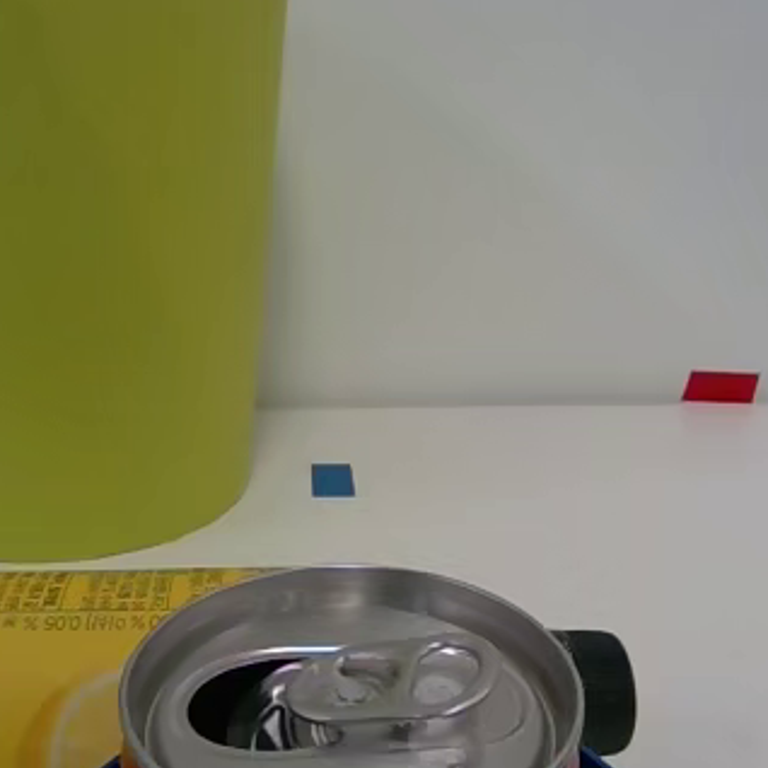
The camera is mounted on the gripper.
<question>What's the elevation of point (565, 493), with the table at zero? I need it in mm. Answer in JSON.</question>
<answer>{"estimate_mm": 0}</answer>
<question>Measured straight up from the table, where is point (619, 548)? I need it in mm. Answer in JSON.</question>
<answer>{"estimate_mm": 0}</answer>
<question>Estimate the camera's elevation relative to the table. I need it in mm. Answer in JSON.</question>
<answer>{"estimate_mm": 170}</answer>
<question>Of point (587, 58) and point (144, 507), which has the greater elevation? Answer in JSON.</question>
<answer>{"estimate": "point (587, 58)"}</answer>
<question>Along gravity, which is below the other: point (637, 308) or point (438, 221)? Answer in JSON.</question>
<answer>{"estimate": "point (637, 308)"}</answer>
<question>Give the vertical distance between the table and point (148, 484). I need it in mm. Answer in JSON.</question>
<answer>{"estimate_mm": 26}</answer>
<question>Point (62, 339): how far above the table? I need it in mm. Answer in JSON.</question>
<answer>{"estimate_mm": 86}</answer>
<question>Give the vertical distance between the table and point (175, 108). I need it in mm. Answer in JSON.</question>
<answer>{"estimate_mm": 159}</answer>
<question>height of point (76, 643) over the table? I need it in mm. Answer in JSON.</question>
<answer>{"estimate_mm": 61}</answer>
